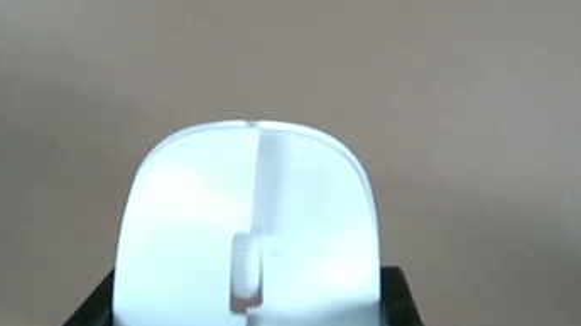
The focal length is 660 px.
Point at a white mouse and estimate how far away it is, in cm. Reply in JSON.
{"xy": [247, 274], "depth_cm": 13.2}
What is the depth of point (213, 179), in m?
0.135
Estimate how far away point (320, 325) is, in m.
0.133
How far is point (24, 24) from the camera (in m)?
0.322
